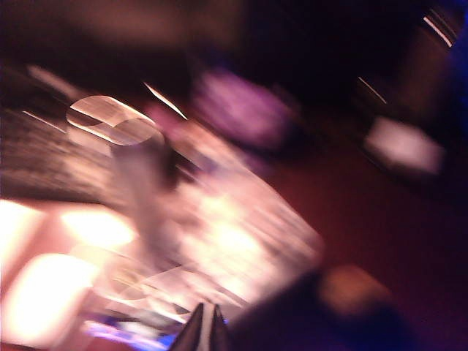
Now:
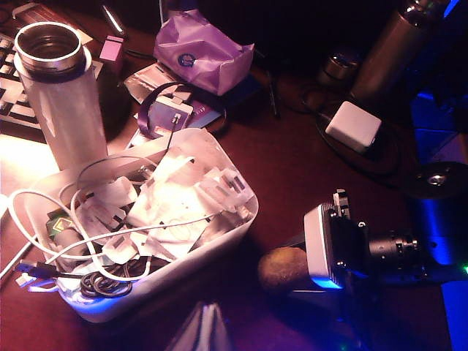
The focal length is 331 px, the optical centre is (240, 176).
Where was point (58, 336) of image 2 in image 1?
out of view
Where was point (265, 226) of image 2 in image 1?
[325, 258]
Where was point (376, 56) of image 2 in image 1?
[408, 74]
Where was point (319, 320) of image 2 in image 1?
out of view
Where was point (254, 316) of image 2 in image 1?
out of view
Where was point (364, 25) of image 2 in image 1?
[389, 48]
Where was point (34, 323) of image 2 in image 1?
out of view
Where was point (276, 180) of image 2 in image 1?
[329, 211]
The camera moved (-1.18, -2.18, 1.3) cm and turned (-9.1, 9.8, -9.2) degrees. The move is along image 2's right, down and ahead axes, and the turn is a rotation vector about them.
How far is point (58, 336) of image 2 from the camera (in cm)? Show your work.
Match in image 1: out of view, so can't triangulate
Depth: about 35.0 cm
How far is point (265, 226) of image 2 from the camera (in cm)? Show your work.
Match in image 1: (325, 258)
Lens distortion: small
Without the rotation = (325, 258) rotated by (9.1, -9.8, 9.2) degrees = (256, 210)
Parallax in y = 210 - 226 = -16 px
Pixels from centre = 210 - 176 = 34 px
Depth = (focal length * move down - pixels from centre * move ahead) / parallax = (331 * (-2.18) - 34 * 1.3) / (-16) = (-721.58 - 44.2) / (-16) = -765.78 / (-16) = 47.9 cm
